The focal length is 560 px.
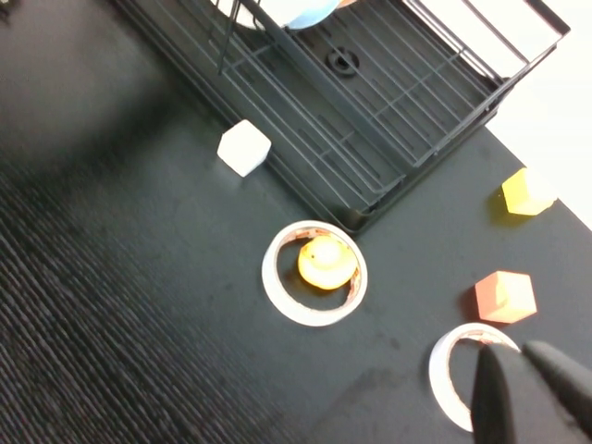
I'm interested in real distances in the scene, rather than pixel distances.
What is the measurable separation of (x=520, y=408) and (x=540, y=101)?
636mm

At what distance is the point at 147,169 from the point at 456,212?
31.8cm

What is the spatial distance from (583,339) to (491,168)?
0.672 feet

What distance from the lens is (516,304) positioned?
0.52 metres

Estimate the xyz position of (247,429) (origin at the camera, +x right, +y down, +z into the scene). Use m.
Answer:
(-0.036, 0.150, 0.432)

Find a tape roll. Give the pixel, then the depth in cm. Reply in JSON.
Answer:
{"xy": [445, 371], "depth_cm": 48.7}

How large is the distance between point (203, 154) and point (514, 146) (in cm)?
38.6

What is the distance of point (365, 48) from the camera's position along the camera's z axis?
64.2 centimetres

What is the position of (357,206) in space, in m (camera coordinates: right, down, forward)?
(0.059, -0.025, 0.518)

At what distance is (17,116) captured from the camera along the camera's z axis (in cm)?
48.1

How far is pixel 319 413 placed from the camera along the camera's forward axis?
45.5 cm

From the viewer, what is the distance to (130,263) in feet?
1.50

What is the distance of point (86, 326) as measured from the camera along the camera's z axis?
427 millimetres

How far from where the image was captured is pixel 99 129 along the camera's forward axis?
0.50 meters

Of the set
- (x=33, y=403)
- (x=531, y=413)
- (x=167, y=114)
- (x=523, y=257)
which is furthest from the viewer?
(x=523, y=257)

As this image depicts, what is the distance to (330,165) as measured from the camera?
535mm

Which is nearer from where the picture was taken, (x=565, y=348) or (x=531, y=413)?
(x=531, y=413)

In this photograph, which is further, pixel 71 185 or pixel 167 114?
pixel 167 114
